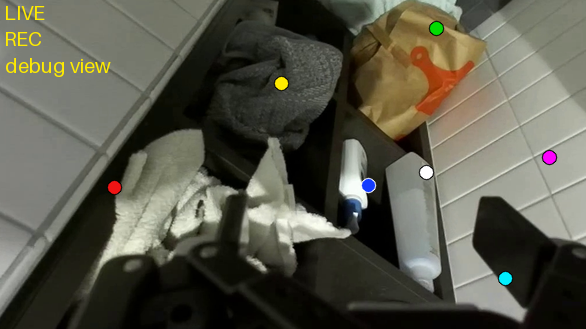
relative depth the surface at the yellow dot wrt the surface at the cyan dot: 38 cm
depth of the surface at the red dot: 30 cm
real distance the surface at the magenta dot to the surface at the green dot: 24 cm
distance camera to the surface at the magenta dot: 55 cm
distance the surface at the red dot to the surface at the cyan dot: 26 cm
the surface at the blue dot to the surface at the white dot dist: 9 cm
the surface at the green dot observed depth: 64 cm
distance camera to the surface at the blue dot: 64 cm
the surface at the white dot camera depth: 62 cm
